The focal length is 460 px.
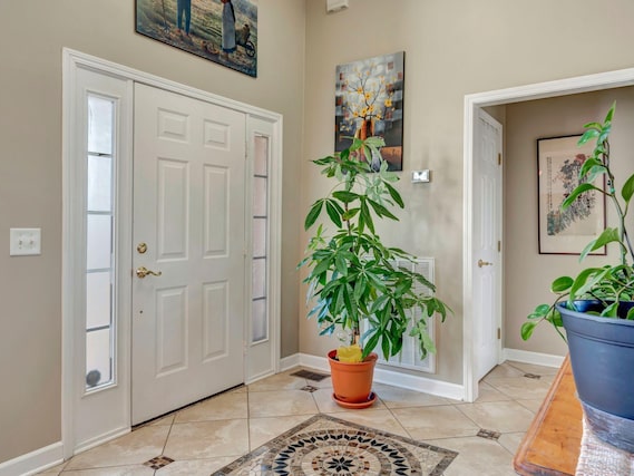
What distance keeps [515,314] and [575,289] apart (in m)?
3.61

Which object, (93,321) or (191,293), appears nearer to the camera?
(93,321)

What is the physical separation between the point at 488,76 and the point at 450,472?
7.93 feet

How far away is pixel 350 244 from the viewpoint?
304 centimetres

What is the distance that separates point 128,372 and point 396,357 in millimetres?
1861

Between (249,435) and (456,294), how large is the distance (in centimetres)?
164

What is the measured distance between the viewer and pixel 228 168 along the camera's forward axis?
128 inches

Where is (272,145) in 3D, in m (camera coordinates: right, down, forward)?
(-0.35, -0.73, 3.65)

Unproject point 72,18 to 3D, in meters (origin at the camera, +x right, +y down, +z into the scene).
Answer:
(-1.25, -1.13, 2.39)

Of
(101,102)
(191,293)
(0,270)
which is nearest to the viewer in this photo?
(0,270)

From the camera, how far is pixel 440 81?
3.23m

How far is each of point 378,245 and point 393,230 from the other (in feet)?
1.65

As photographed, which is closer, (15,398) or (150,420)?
(15,398)

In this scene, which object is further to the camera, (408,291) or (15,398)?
(408,291)

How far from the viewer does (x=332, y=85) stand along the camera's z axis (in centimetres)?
377

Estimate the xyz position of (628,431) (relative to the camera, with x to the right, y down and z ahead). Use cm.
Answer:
(51, 31, 73)

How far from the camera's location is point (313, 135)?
3.87 m

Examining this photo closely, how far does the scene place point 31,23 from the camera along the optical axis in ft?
7.32

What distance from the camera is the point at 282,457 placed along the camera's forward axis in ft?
7.70

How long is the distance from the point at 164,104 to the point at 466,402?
2769 mm

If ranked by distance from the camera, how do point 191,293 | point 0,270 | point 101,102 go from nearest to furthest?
point 0,270 → point 101,102 → point 191,293

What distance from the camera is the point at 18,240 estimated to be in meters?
2.20

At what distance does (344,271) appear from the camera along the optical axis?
278cm
